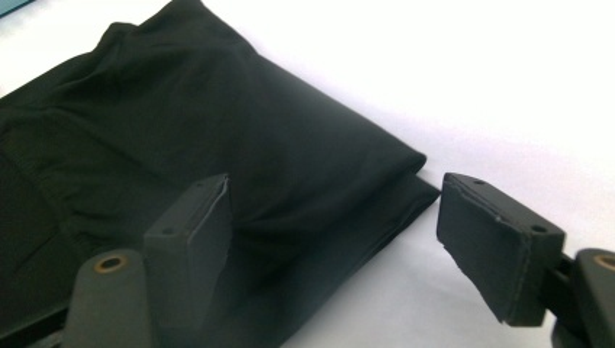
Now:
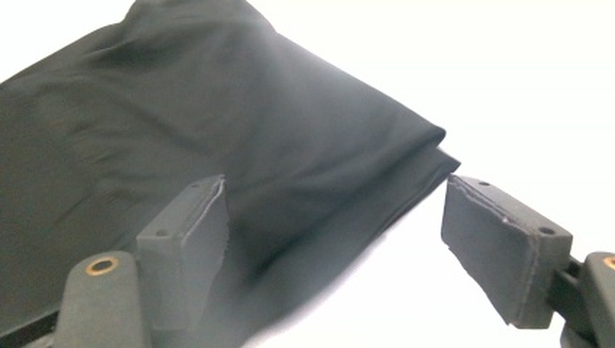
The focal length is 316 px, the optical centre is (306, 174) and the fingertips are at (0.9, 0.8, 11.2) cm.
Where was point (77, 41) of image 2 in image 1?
[47, 73]
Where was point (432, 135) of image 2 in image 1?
[412, 161]
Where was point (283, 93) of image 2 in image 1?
[261, 119]
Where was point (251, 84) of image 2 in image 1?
[225, 112]
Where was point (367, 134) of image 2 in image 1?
[345, 161]
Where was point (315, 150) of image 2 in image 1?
[287, 182]
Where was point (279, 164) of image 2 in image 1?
[249, 199]
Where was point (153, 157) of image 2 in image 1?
[121, 193]
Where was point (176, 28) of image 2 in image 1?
[149, 56]
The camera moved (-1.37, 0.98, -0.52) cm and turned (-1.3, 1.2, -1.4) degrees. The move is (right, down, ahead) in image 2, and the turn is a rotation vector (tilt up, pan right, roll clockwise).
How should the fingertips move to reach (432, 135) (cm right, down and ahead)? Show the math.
In image 1: (412, 161)
Lens distortion: small
Corrected for the turn = (412, 161) rotated by (1.3, -1.2, 1.4) degrees = (405, 156)
Parallax in x = 405 - 432 = -27 px
Pixels from centre = 405 - 306 = 99 px
Depth = (focal length * move right - pixels from centre * move ahead) / parallax = (316 * (-1.37) - 99 * (-0.52)) / (-27) = (-432.92 - (-51.48)) / (-27) = -381.44 / (-27) = 14.1 cm
Right of the camera = (x - centre x) * depth / focal length = (432 - 306) * 14.1 / 316 = 5.6 cm
Down from the camera = (y - centre y) * depth / focal length = (135 - 174) * 14.1 / 316 = -1.7 cm
Offset = (right, down, depth) - fingertips = (5.6, -1.7, 14.1) - (0.9, 0.8, 11.2) = (4.7, -2.5, 2.9) cm
Between the fingers? no
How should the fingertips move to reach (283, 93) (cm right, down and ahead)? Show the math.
In image 1: (261, 119)
Lens distortion: small
Corrected for the turn = (261, 119) rotated by (1.3, -1.2, 1.4) degrees = (255, 110)
Parallax in x = 255 - 283 = -28 px
Pixels from centre = 255 - 306 = -51 px
Depth = (focal length * move right - pixels from centre * move ahead) / parallax = (316 * (-1.37) - (-51) * (-0.52)) / (-28) = (-432.92 - 26.52) / (-28) = -459.44 / (-28) = 16.4 cm
Right of the camera = (x - centre x) * depth / focal length = (283 - 306) * 16.4 / 316 = -1.2 cm
Down from the camera = (y - centre y) * depth / focal length = (93 - 174) * 16.4 / 316 = -4.2 cm
Offset = (right, down, depth) - fingertips = (-1.2, -4.2, 16.4) - (0.9, 0.8, 11.2) = (-2.1, -5.0, 5.2) cm
Between the fingers? no
